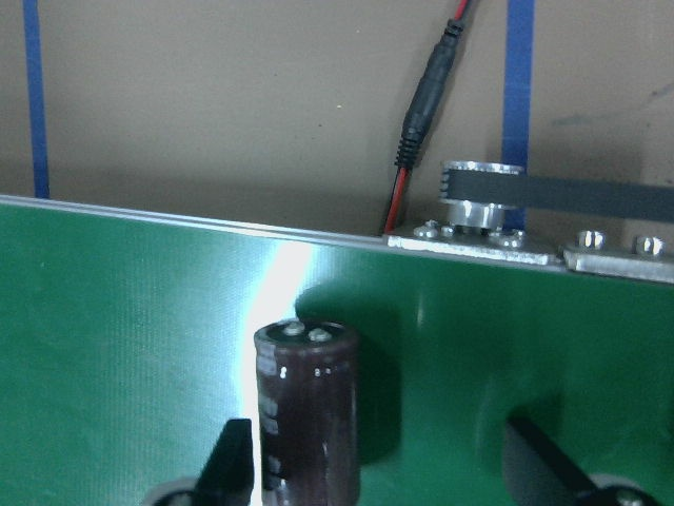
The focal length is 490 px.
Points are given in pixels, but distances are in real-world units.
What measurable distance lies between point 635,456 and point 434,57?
0.154 metres

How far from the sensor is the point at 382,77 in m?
0.208

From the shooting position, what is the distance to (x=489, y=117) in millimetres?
198

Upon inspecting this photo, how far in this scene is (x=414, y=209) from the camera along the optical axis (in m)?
0.211

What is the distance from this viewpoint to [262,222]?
0.762ft

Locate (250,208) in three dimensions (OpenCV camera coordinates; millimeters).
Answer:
(-45, -20, 234)

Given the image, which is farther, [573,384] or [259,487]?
[573,384]

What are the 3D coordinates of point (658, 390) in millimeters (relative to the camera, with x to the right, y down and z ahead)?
(86, 38, 132)

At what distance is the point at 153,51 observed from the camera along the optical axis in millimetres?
238

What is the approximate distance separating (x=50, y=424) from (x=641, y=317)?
21.8cm

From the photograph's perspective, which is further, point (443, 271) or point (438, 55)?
point (438, 55)

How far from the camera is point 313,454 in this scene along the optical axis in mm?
135

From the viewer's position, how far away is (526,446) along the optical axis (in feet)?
0.402

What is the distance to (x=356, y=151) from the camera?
0.707 feet

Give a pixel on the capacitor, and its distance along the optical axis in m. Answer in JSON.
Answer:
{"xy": [306, 412], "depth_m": 0.132}

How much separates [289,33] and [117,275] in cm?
12.8

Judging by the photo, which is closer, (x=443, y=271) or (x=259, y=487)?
(x=259, y=487)

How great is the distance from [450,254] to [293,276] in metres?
0.050
